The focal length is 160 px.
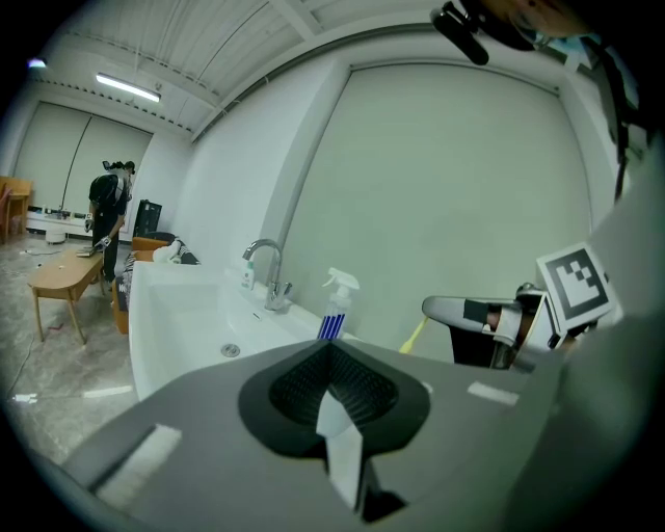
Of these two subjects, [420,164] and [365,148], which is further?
[365,148]

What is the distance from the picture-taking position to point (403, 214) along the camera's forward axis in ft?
1.96

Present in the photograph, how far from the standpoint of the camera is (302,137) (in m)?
0.73

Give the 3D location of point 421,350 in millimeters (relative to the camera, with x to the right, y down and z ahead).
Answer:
(354, 343, 531)

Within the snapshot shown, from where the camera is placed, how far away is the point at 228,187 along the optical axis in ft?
3.27

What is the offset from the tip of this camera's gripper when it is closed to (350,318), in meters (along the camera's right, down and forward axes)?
(0.073, 0.186, 0.563)

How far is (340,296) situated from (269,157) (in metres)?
0.88

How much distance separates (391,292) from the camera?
1.984 ft

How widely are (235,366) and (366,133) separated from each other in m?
1.00

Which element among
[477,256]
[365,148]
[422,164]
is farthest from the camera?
[365,148]

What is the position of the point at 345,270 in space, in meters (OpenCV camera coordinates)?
(0.058, 0.026, 0.697)

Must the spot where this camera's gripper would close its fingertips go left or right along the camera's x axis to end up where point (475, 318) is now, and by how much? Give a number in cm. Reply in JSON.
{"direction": "right", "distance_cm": 12.5}

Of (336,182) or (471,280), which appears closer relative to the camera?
(471,280)

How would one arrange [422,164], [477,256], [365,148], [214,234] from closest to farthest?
[477,256], [422,164], [365,148], [214,234]

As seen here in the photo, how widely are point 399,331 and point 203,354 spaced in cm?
72.3

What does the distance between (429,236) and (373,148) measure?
51.7 centimetres

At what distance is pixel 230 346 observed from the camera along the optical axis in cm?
47.5

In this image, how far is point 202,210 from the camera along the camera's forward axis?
49.51 inches

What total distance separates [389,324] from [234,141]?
1909mm

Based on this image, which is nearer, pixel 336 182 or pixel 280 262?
pixel 280 262

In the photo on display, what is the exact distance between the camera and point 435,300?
16.0 centimetres

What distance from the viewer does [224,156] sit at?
116.5cm

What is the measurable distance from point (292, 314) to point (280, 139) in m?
0.95

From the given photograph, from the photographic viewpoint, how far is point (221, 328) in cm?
53.8

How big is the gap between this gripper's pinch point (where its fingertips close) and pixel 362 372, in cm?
3.7

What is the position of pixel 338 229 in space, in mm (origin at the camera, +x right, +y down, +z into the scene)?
(27, -168, 724)

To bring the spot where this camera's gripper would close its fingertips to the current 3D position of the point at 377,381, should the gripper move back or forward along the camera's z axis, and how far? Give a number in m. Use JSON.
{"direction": "back", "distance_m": 0.046}
